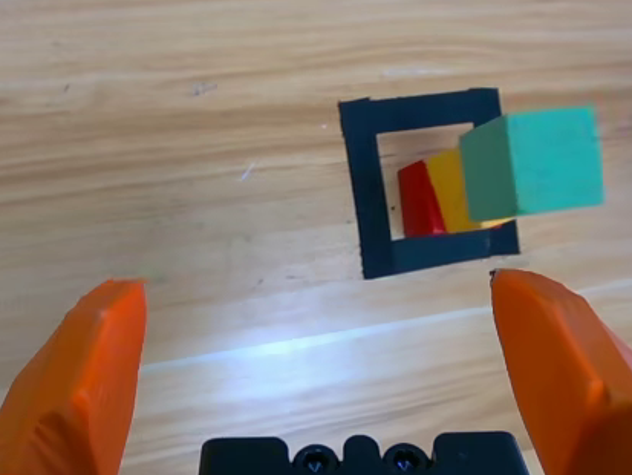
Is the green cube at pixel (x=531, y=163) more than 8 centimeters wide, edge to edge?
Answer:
no
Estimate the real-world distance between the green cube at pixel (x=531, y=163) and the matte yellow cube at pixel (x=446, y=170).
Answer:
Roughly 6.3 centimeters in a straight line.
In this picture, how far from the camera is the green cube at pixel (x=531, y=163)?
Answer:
The green cube at pixel (x=531, y=163) sits about 23.6 centimeters away.
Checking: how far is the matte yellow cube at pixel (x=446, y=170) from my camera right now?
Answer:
About 29.6 centimeters.
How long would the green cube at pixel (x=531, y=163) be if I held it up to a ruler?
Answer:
It measures roughly 5.5 centimeters.
